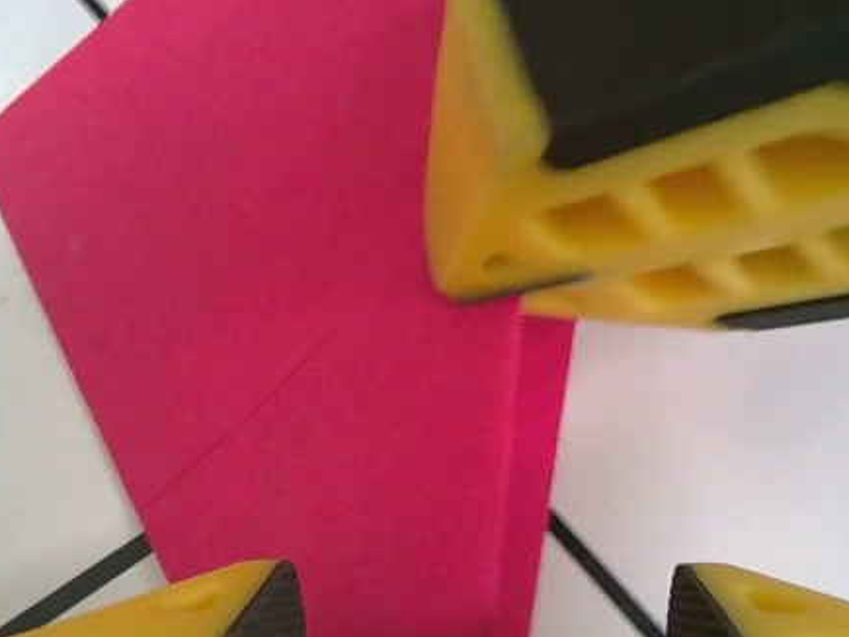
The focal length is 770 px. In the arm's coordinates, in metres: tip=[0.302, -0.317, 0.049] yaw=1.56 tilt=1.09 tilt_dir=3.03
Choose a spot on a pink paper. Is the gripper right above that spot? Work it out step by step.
Pink paper: at (207, 180)
Spot straight below the gripper: (464, 629)
Offset right in the image ≈ -0.049 m
Offset up in the image ≈ 0.073 m
Image right, in the arm's axes = (cos(yaw), sin(yaw)) = (cos(1.56), sin(1.56)) = (0.011, 1.000)
Image up, in the arm's axes = (-sin(yaw), cos(yaw)) = (-1.000, 0.011)
Move = offset right * image right + offset up * image up = -0.049 * (0.011, 1.000) + 0.073 * (-1.000, 0.011) = (-0.074, -0.048) m
Goal = tip + move = (0.302, -0.317) + (-0.074, -0.048) = (0.228, -0.365) m
Length of the move = sqrt((-0.074)^2 + (-0.048)^2) = 0.088 m
Lined up (within 0.02 m)? 0.088 >= 0.02, so no
